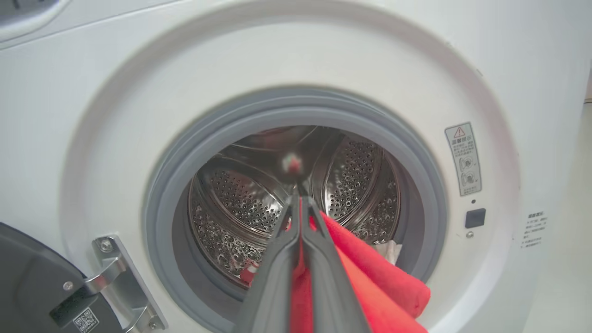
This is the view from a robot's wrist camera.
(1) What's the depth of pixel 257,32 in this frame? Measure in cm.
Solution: 17.1 centimeters.
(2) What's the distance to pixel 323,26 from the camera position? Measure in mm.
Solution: It's about 172 millimeters away.
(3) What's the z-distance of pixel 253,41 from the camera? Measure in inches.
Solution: I'd say 6.9 inches.
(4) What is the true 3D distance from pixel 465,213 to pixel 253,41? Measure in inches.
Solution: Around 10.5 inches.
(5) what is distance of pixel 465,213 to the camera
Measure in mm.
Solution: About 236 millimeters.
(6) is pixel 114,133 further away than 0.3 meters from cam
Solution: no
